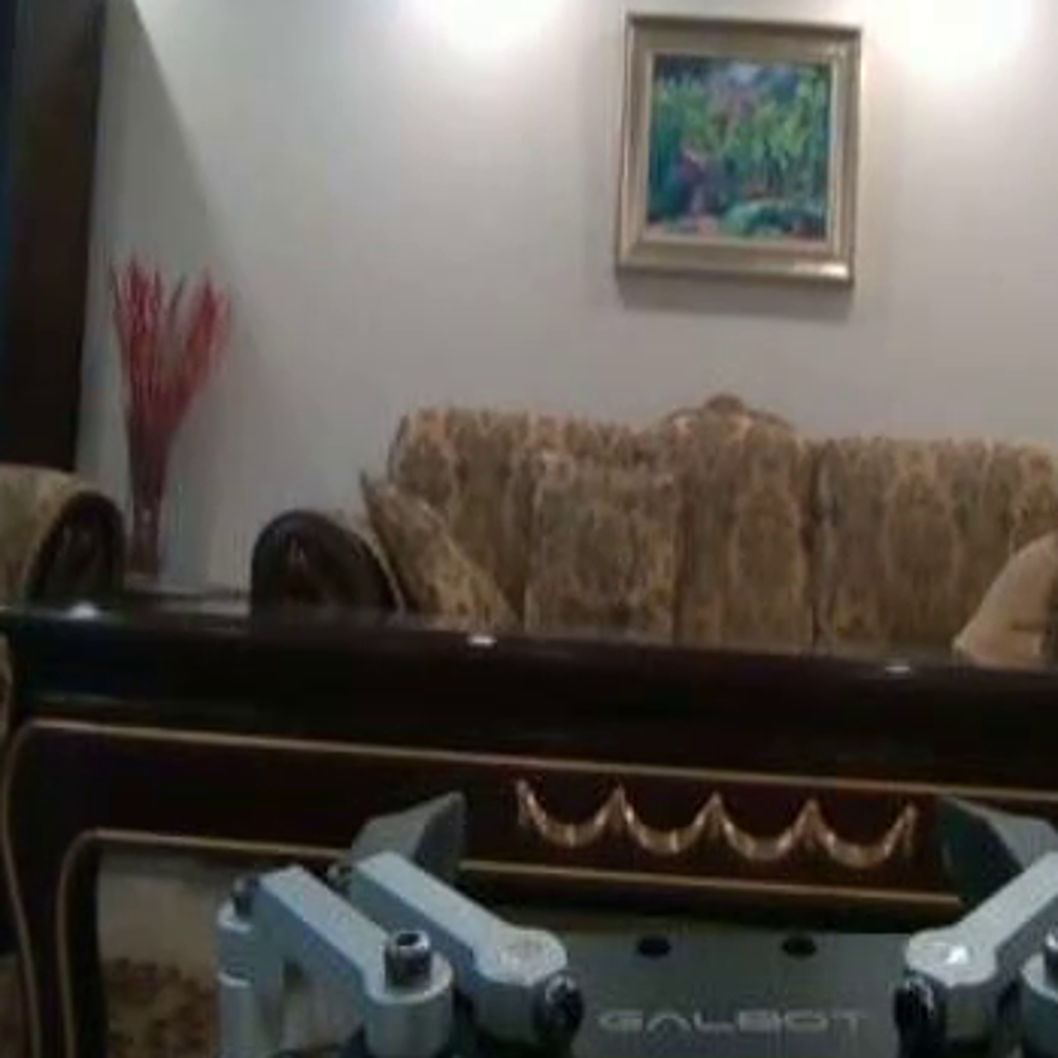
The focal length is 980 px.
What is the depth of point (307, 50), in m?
3.34
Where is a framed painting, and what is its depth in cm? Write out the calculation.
Position in the image: (738, 150)
Edge pixels: (618, 143), (855, 156)
Apparent span = √((855 - 618)² + (156 - 143)²) = 237 px
Actual span ≈ 78.4 cm
Distance from the camera = focal length · actual span / apparent span = 980 · 78.4 / 237 = 324.2 cm
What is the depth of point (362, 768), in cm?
113.0
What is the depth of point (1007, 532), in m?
2.82
